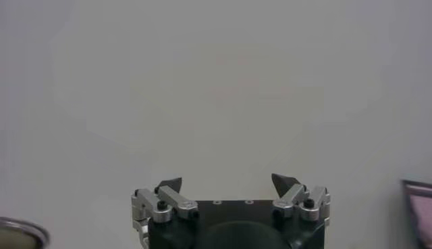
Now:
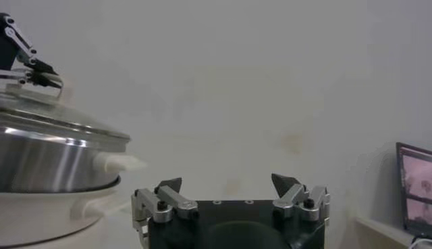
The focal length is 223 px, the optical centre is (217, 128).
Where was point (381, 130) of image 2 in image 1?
[381, 166]
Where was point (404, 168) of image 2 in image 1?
[416, 213]
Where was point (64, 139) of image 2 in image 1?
out of view
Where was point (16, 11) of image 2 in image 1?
out of view
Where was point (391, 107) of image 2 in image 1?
[387, 137]
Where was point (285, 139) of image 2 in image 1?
[268, 191]
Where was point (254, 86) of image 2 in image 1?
[225, 133]
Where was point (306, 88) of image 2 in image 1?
[284, 128]
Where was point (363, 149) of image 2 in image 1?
[363, 191]
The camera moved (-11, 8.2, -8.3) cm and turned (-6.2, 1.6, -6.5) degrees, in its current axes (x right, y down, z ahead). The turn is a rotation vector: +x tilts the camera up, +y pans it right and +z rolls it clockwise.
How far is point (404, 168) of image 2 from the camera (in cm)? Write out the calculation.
Same point in image 1: (416, 213)
Lens distortion: small
Without the rotation = (416, 213) rotated by (6.2, -1.6, 6.5) degrees = (389, 205)
Shift in y = 205 − 168 = 37 px
Pixels from centre = 205 − 128 = 77 px
Depth = (focal length × move down − pixels from centre × move ahead) ÷ shift = (223 × 8.2 − 77 × (-8.3)) ÷ 37 = (1828.6 − (-639.1)) ÷ 37 = 2467.7 ÷ 37 = 66.7 cm
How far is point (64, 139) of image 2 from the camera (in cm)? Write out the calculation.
Same point in image 1: out of view, so can't triangulate
Depth by eye ≈ 25.9 cm
